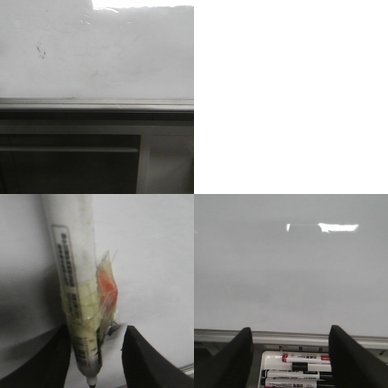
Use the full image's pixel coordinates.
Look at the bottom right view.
need to line the fingers up with the red-labelled marker at pixel (304,358), which way, left or right?
(A) right (B) left
A
In the end effector's frame, where vertically is the small white tray at pixel (270,356) compared with the gripper's line of pointing?
(A) down: 21.1 cm (B) up: 21.1 cm
A
How far would the fingers have to move in a straight line to touch the black-capped marker at pixel (294,373)?
(A) 45.7 cm (B) 30.7 cm
B
Teleop check — nudging the hand 10 cm forward, would it still be short of the red-labelled marker at pixel (304,358)?
(A) Yes (B) No
A
If we only count the gripper's forward direction, how far is the small white tray at pixel (270,356) from the fingertips?
(A) 95.9 cm (B) 24.0 cm (C) 48.0 cm
B
Is it a move to the right to line the TCP up with the small white tray at pixel (270,356)?
(A) No (B) Yes
A
